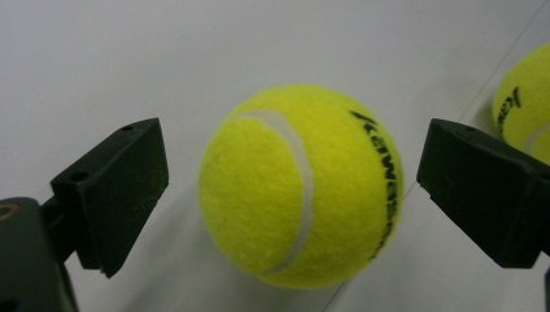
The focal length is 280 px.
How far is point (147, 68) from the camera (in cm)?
14.7
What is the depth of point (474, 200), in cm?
7.3
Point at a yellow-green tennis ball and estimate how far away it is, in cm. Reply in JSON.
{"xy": [300, 180], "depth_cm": 6.7}
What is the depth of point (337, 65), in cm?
16.5
